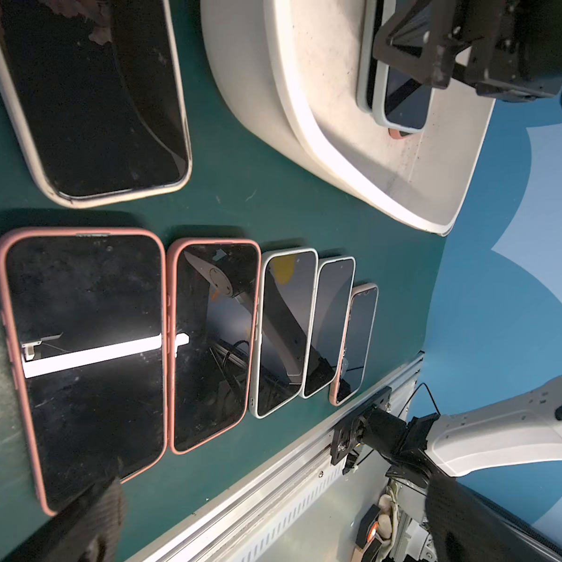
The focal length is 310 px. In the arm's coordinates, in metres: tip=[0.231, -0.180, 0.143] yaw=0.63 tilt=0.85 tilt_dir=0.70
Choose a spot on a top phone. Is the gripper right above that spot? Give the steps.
Top phone: at (84, 65)
Going straight down, the gripper lands at: (105, 340)
Offset right in the picture ≈ 0.017 m (as if seen from straight overhead; perspective puts the point's pixel left of the landing spot)
Offset up in the picture ≈ 0.118 m
Picture right, in the arm's axes = (cos(yaw), sin(yaw)) = (cos(0.63), sin(0.63)) = (0.808, 0.589)
Picture up, in the arm's axes = (-sin(yaw), cos(yaw)) = (-0.589, 0.808)
Move = offset right × picture right + offset up × picture up = 0.017 × (0.808, 0.589) + 0.118 × (-0.589, 0.808) = (-0.056, 0.105) m
Goal = tip + move = (0.231, -0.180) + (-0.056, 0.105) = (0.175, -0.075) m
Distance to move = √((-0.056)² + 0.105²) = 0.119 m
Lined up (within 0.02 m)? 0.119 ≥ 0.02, so no
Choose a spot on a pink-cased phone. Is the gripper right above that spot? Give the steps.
Pink-cased phone: at (44, 231)
Going straight down, the gripper lands at: (105, 340)
Offset right in the picture ≈ -0.013 m
Offset up in the picture ≈ 0.057 m
Picture right, in the arm's axes = (cos(yaw), sin(yaw)) = (cos(0.63), sin(0.63)) = (0.808, 0.589)
Picture up, in the arm's axes = (-sin(yaw), cos(yaw)) = (-0.589, 0.808)
Move = offset right × picture right + offset up × picture up = -0.013 × (0.808, 0.589) + 0.057 × (-0.589, 0.808) = (-0.044, 0.038) m
Goal = tip + move = (0.231, -0.180) + (-0.044, 0.038) = (0.187, -0.142) m
Distance to move = √((-0.044)² + 0.038²) = 0.058 m
Lined up (within 0.02 m)? 0.058 ≥ 0.02, so no
